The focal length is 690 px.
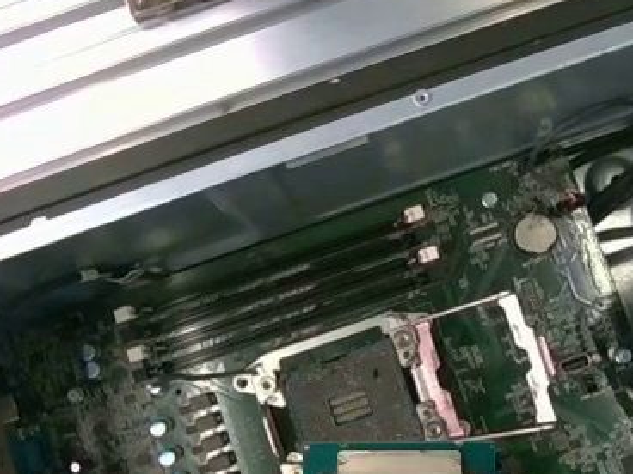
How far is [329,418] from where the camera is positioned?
0.33 m

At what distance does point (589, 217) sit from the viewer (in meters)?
0.33

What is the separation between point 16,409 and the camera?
0.32m

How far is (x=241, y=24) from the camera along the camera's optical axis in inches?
15.26

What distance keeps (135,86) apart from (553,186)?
22.9 cm

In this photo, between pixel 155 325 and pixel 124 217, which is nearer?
pixel 124 217

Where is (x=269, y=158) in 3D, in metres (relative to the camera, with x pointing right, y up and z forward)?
(-0.013, 0.022, 0.198)

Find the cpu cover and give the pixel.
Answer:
(537, 364)

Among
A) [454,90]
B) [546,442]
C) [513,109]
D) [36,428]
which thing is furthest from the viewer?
[36,428]

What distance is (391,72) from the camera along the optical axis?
19.8 cm

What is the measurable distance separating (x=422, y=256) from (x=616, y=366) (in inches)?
4.35

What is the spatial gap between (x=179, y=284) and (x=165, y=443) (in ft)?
0.26

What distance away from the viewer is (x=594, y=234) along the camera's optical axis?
0.33 meters

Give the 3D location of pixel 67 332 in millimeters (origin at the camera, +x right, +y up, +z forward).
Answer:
(-124, -48, 347)

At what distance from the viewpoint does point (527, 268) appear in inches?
13.08

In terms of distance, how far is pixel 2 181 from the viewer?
380 millimetres

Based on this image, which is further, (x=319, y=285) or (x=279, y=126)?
(x=319, y=285)

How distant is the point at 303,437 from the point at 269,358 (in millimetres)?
42
